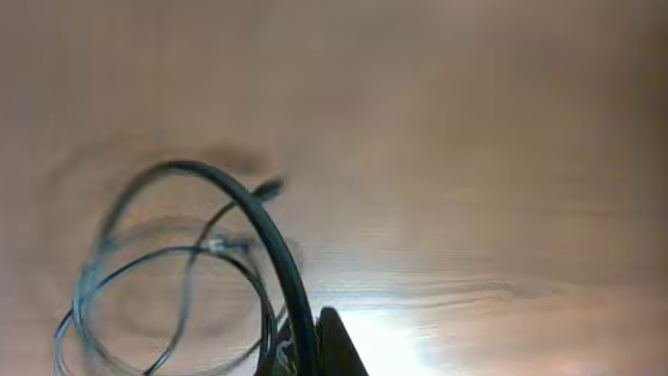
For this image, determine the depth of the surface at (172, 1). The surface at (172, 1) sits about 25.7 cm away.
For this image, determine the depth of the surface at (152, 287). The surface at (152, 287) sits about 24.8 cm away.
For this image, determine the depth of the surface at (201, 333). The surface at (201, 333) sits about 26.2 cm away.
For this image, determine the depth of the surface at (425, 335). The surface at (425, 335) sits about 35.0 cm away.
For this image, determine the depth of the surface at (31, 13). The surface at (31, 13) sits about 22.1 cm away.
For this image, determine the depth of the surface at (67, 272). The surface at (67, 272) sits about 22.7 cm away.
